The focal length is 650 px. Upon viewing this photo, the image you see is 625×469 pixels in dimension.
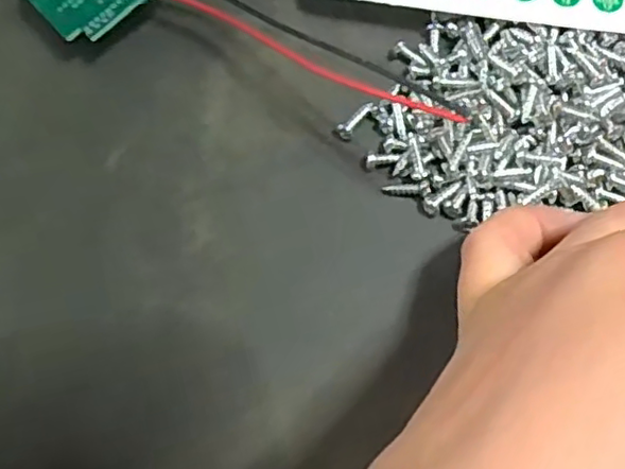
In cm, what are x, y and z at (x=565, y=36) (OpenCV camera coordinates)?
(7.6, -6.0, 18.4)

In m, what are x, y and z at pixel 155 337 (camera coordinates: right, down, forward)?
(-0.041, 0.028, 0.202)

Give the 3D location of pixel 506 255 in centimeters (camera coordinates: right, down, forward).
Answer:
(4.7, 0.5, 15.1)

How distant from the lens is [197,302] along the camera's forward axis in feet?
0.665

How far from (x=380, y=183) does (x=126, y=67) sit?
0.090 m

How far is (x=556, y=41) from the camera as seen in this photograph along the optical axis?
18.5 centimetres

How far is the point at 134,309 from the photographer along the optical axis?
8.13 inches

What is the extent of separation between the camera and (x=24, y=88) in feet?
0.739

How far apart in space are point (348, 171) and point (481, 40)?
0.058m

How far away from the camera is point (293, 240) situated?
0.200 meters

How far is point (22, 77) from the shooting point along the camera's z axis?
226 mm

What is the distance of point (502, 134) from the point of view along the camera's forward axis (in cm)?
18.6

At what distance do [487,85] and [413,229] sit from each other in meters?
0.048

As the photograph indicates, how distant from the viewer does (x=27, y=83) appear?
22.6cm

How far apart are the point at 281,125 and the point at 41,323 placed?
0.086 m

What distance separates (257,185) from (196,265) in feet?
0.094

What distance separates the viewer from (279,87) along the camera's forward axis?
0.689ft
